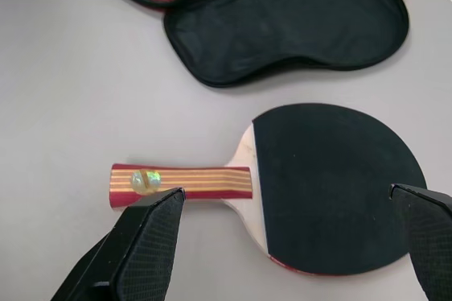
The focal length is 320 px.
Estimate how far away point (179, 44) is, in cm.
29.7
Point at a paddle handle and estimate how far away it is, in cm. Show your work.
Location: (133, 181)
Endpoints: (109, 186), (251, 186)
Apparent size = 251 - 109 = 142 px
True size ≈ 10.0 cm
Distance = focal length * true size / apparent size = 320 * 10.0 / 142 = 22.5 cm
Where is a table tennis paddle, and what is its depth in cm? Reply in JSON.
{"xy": [308, 177], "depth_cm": 25.9}
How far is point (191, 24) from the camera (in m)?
0.309
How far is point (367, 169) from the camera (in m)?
0.273
